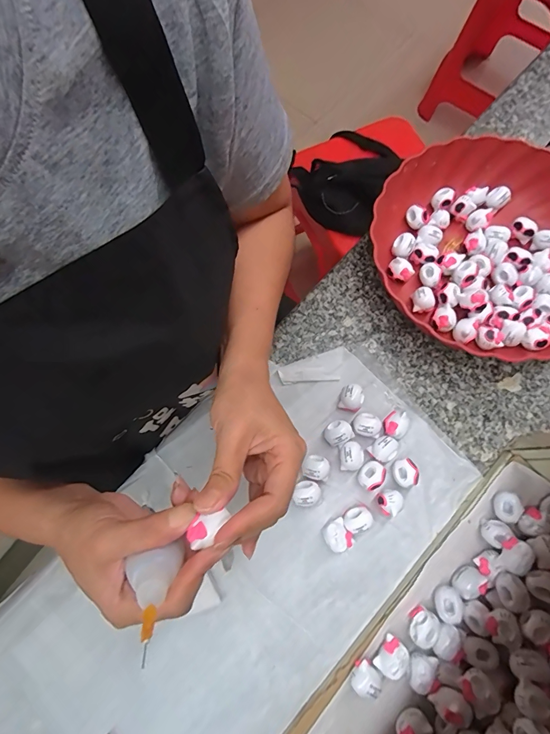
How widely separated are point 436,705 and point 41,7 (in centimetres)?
45.2

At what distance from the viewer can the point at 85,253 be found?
0.604 feet

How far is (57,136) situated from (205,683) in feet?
1.277

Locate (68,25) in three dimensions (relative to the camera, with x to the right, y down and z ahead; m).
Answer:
(-0.081, -0.134, 0.144)

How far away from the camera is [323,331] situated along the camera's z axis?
387 mm

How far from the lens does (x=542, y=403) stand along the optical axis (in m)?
0.364

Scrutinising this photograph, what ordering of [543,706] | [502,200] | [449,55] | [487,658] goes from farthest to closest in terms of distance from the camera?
[449,55], [502,200], [487,658], [543,706]

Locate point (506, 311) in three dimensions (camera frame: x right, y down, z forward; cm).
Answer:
(23.2, -5.6, 36.7)

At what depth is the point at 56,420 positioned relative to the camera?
0.734ft

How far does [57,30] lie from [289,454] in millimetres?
221

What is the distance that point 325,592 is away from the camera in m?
0.318

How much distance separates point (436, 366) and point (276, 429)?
0.733ft

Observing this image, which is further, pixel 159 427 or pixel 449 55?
pixel 449 55

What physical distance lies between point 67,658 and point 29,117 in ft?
1.265

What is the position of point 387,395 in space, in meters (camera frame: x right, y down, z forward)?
(0.112, 0.028, 0.364)

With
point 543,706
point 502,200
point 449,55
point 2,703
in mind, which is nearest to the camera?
point 543,706

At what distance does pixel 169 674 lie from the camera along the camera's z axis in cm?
30.3

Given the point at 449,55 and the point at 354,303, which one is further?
the point at 449,55

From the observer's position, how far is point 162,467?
347 millimetres

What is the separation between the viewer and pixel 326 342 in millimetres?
384

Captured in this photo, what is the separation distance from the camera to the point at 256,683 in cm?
30.1

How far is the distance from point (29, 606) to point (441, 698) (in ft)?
1.121

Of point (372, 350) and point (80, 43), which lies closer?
point (80, 43)
